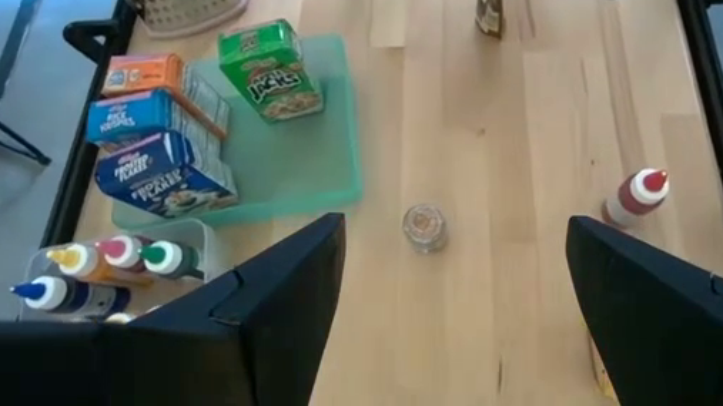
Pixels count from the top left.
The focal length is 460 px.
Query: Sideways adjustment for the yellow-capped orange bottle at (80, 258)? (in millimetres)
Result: Left by 310 mm.
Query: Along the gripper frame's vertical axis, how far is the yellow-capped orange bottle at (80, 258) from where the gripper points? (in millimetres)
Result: Down by 173 mm.
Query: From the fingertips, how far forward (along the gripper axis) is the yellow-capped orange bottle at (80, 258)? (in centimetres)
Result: 25.7 cm.
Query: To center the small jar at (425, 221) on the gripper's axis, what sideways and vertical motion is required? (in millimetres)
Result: Right by 1 mm, down by 151 mm.
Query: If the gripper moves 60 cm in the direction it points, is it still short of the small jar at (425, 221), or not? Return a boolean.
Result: False
